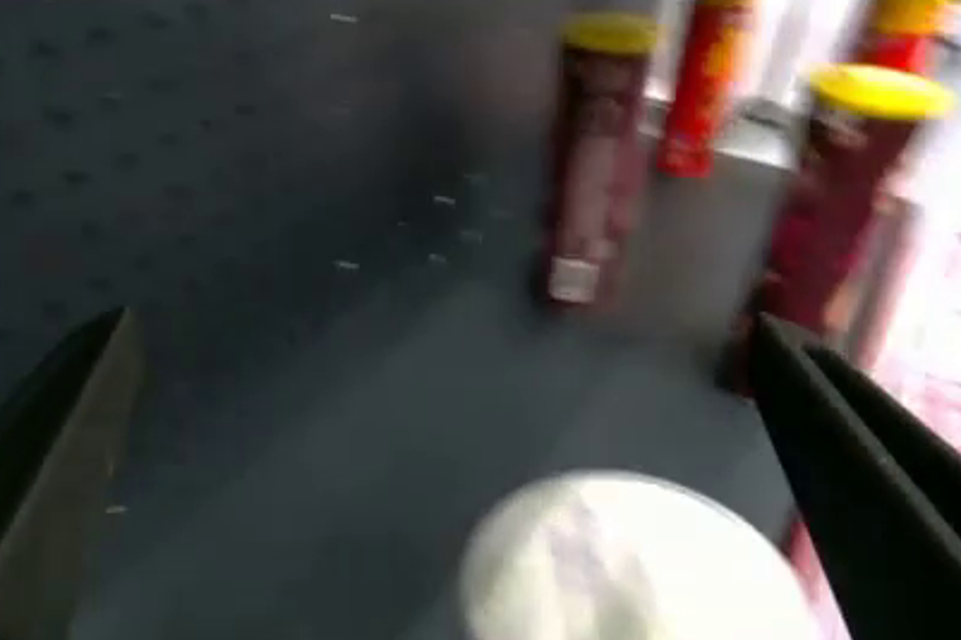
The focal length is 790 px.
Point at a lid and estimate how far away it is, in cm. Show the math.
Location: (597, 32)
Edge pixels: (564, 33), (655, 33)
Size in pixels = 655 - 564 = 91 px
True size ≈ 5.7 cm
Depth = focal length × true size / size in pixels = 790 × 5.7 / 91 = 49.5 cm
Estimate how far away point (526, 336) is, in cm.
60.3
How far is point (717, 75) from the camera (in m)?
0.69
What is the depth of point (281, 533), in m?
0.44
